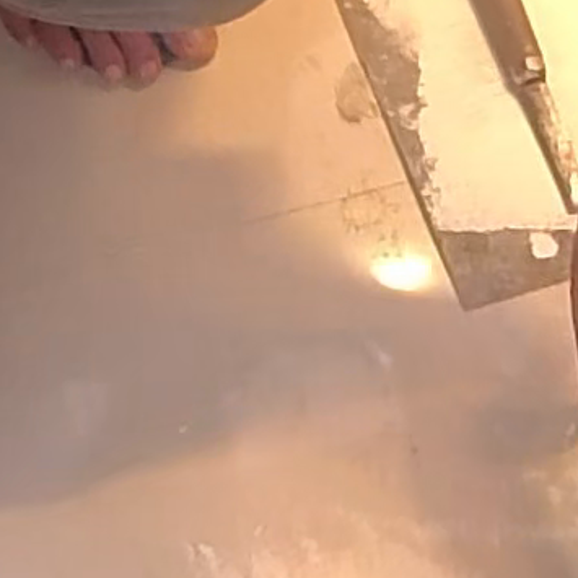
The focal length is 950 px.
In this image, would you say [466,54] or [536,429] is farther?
[466,54]

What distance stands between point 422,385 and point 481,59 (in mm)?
199

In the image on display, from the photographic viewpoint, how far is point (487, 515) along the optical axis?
49.8 centimetres

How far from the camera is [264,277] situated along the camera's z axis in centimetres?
52.6

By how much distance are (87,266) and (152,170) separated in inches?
2.75

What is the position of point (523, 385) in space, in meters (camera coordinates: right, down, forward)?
(0.122, 0.049, 0.519)

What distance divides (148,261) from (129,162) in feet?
0.21

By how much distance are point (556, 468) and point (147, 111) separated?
29.5 cm

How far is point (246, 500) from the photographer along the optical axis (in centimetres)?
49.3

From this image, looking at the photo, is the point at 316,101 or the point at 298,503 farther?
the point at 316,101

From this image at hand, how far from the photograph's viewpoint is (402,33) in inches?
22.48

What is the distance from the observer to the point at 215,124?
55.5 centimetres

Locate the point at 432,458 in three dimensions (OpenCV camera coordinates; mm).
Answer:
(72, 85, 505)

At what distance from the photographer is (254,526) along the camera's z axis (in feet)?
1.60

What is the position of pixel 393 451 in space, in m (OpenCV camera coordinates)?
(0.052, 0.082, 0.504)

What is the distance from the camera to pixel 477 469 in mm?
505

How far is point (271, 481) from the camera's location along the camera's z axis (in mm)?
496

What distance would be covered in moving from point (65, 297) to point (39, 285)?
1.5 cm

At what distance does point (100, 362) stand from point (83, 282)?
0.04 m

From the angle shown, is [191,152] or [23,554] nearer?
[23,554]

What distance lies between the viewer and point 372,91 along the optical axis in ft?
1.83
